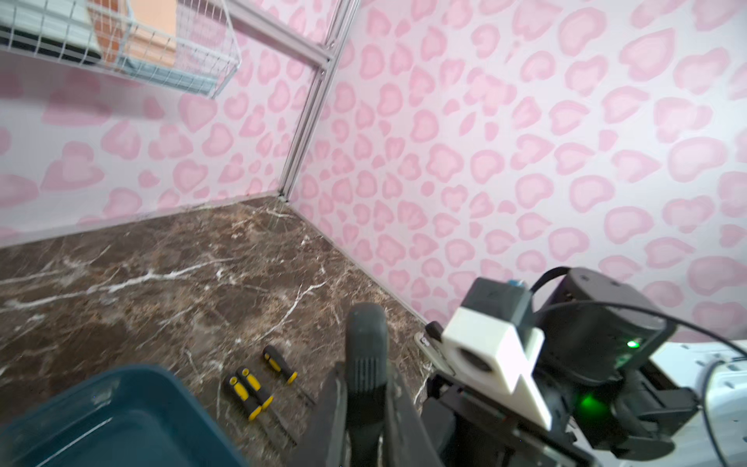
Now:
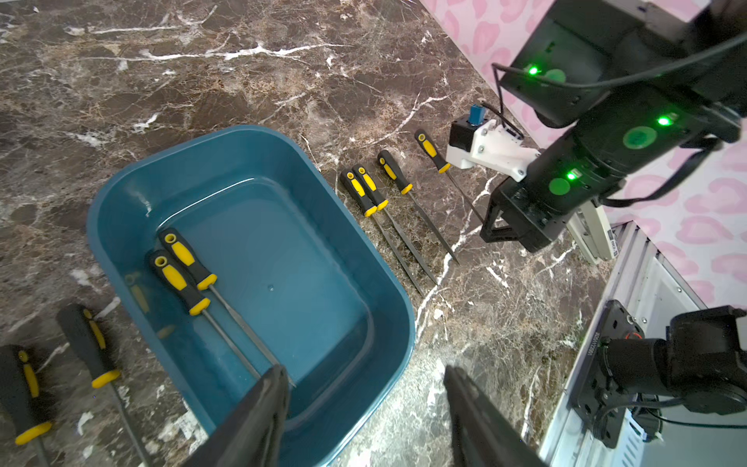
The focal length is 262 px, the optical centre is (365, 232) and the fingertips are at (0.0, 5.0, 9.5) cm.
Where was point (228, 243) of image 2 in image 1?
out of view
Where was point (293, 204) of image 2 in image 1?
[165, 433]
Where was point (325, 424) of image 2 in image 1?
out of view
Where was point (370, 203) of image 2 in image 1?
[254, 404]
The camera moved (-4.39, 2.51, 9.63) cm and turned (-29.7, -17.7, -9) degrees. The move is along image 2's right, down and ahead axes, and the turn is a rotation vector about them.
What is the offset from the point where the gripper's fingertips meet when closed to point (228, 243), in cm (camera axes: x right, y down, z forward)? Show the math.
Match in image 1: out of view, so can't triangulate
Depth by eye ~ 25.8 cm
Right of the camera = (x - centre x) * depth / focal length = (228 - 365) * 25.8 / 262 = -13.5 cm
Down from the camera = (y - centre y) * depth / focal length = (243 - 232) * 25.8 / 262 = 1.1 cm
Offset = (right, down, depth) - fingertips = (-13.5, 1.1, 25.8) - (0.0, 5.0, 9.5) = (-13.5, -3.9, 16.3) cm
Between the fingers? no
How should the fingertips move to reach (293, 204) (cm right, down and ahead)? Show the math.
Match in image 1: (165, 433)
Lens distortion: small, but non-square pixels can throw off triangulation
Depth by eye ~ 29.0 cm
Right of the camera ~ -7.9 cm
Down from the camera ~ -2.9 cm
Offset = (right, down, depth) - fingertips = (-7.9, -2.9, 29.0) - (0.0, 5.0, 9.5) = (-7.9, -7.9, 19.5) cm
Between the fingers? no
